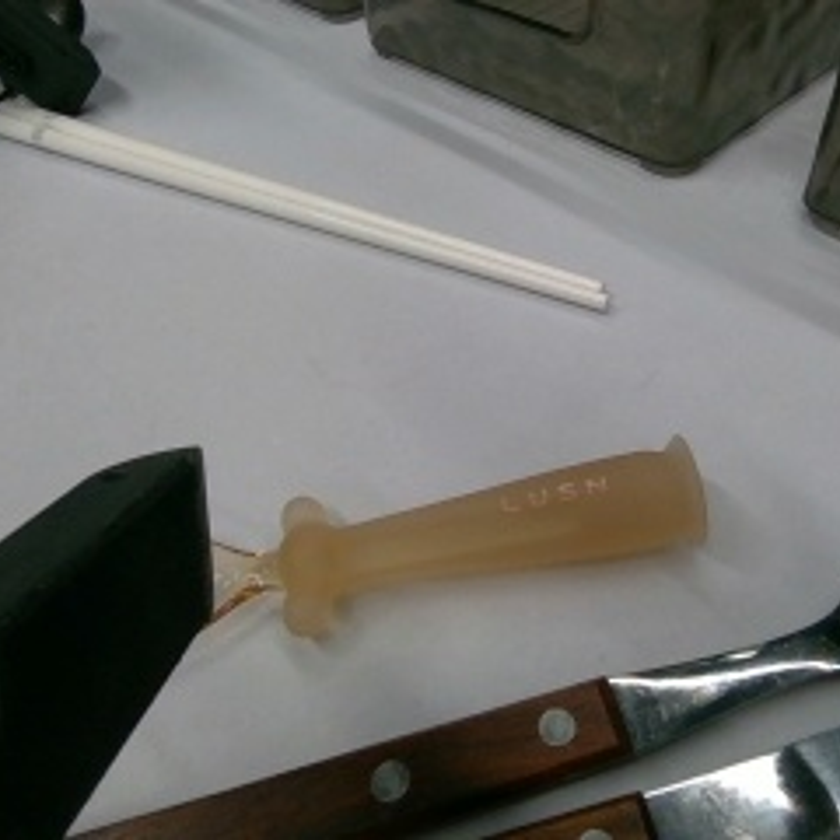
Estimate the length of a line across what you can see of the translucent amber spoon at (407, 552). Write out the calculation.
Real span ~ 8.8 cm
Edge pixels: (243, 580), (705, 503)
Span in the image = sqrt((705 - 243)**2 + (580 - 503)**2) = 468 px
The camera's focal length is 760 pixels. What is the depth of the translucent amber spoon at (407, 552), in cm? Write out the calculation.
Depth = focal length * real span / span in the image = 760 * 8.8 / 468 = 14.3 cm
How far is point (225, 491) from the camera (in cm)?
16.5
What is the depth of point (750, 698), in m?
0.12
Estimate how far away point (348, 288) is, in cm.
20.5
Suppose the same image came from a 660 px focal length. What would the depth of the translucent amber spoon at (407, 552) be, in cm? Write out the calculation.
Depth = focal length * real span / span in the image = 660 * 8.8 / 468 = 12.4 cm
